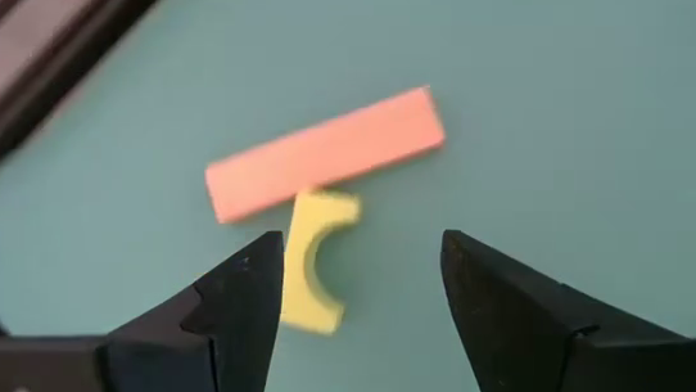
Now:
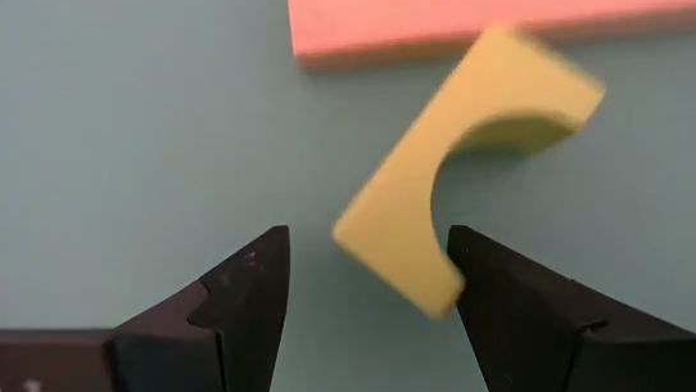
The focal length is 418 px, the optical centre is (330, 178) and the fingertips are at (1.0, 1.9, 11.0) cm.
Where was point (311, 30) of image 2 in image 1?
[224, 208]
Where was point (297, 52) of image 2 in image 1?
[218, 222]
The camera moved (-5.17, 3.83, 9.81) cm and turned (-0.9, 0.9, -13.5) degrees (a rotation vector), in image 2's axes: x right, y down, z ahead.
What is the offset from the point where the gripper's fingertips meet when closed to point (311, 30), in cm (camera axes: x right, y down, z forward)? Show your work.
In image 1: (224, 208)
Lens distortion: small
Without the rotation = (224, 208) rotated by (0.9, -0.9, 13.5) degrees = (214, 175)
Disparity in y = 175 − 30 = 145 px
Pixels from centre = 175 − 178 = -3 px
Depth = (focal length × move down − pixels from centre × move ahead) / disparity = (418 × 3.83 − (-3) × 9.81) / 145 = (1600.94 − (-29.43)) / 145 = 1630.37 / 145 = 11.2 cm
Right of the camera = (x − centre x) × depth / focal length = (311 − 330) × 11.2 / 418 = -0.5 cm
Down from the camera = (y − centre y) × depth / focal length = (30 − 178) × 11.2 / 418 = -4.0 cm
Offset = (right, down, depth) − fingertips = (-0.5, -4.0, 11.2) − (1.0, 1.9, 11.0) = (-1.5, -5.9, 0.2) cm
If I closed now, would that point be between the fingertips? no
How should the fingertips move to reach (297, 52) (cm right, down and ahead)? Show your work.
In image 1: (218, 222)
Lens distortion: small
Without the rotation = (218, 222) rotated by (0.9, -0.9, 13.5) degrees = (205, 187)
Disparity in y = 187 − 52 = 135 px
Pixels from centre = 187 − 178 = 9 px
Depth = (focal length × move down − pixels from centre × move ahead) / disparity = (418 × 3.83 − 9 × 9.81) / 135 = (1600.94 − 88.29) / 135 = 1512.65 / 135 = 11.2 cm
Right of the camera = (x − centre x) × depth / focal length = (297 − 330) × 11.2 / 418 = -0.9 cm
Down from the camera = (y − centre y) × depth / focal length = (52 − 178) × 11.2 / 418 = -3.4 cm
Offset = (right, down, depth) − fingertips = (-0.9, -3.4, 11.2) − (1.0, 1.9, 11.0) = (-1.9, -5.3, 0.2) cm
If I closed now, would that point be between the fingertips? no
